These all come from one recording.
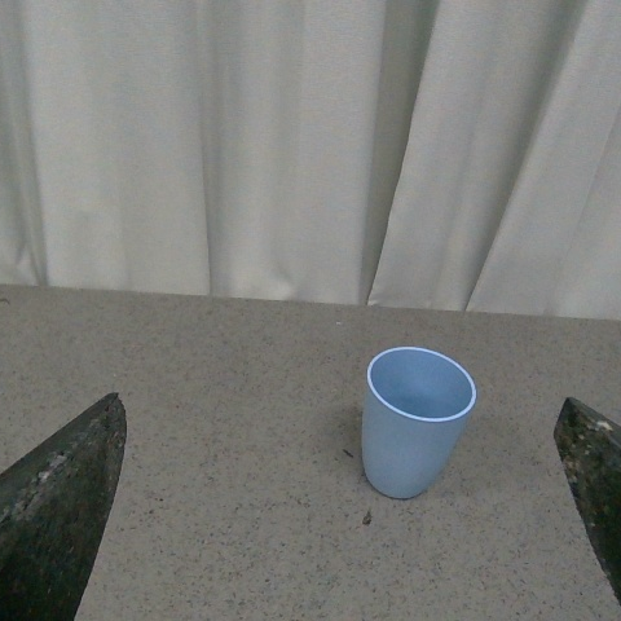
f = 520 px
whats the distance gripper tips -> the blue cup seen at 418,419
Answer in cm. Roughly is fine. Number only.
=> 25
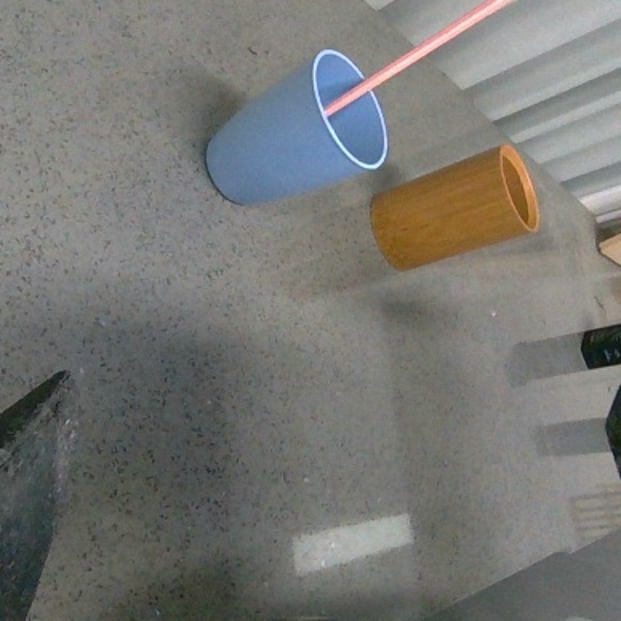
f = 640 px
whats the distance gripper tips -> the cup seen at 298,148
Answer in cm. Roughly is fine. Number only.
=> 29
